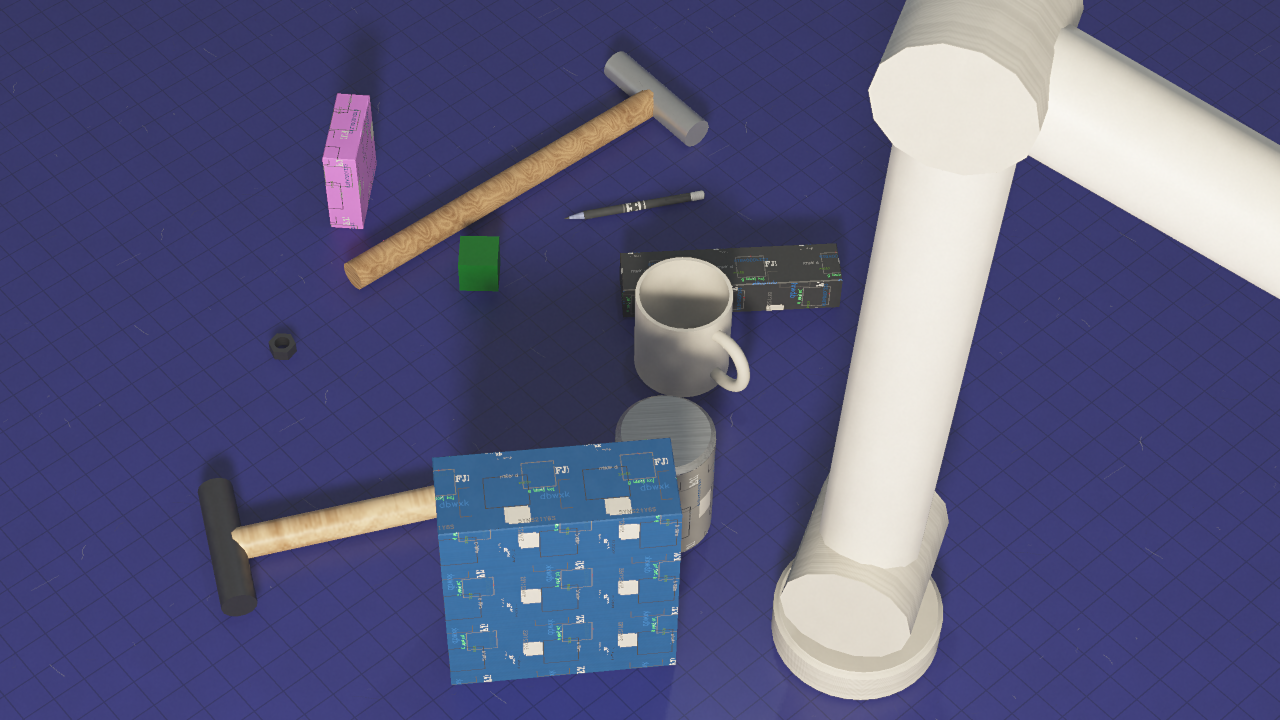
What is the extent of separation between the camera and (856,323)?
2003 mm

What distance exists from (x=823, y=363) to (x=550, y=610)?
37.4cm

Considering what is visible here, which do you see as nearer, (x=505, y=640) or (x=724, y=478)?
(x=505, y=640)

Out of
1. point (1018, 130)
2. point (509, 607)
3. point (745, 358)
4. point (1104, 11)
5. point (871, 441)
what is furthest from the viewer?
point (1104, 11)

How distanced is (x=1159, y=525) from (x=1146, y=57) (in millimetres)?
516

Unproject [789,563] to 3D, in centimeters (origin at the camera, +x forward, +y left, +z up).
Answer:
(181.7, -11.1, -15.1)

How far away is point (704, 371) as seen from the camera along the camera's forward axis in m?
1.93

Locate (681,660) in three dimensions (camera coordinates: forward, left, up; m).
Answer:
(1.799, -0.030, -0.220)

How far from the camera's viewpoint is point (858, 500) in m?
1.64

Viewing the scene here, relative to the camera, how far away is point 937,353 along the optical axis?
1.50 m

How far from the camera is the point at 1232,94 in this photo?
7.135ft

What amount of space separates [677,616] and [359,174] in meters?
0.50

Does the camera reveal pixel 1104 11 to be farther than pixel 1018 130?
Yes

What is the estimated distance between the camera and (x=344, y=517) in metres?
1.85

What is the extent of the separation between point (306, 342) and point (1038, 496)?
59.6 centimetres

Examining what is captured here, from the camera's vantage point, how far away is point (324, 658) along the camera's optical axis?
1796 millimetres

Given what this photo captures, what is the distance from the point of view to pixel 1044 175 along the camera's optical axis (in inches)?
83.08
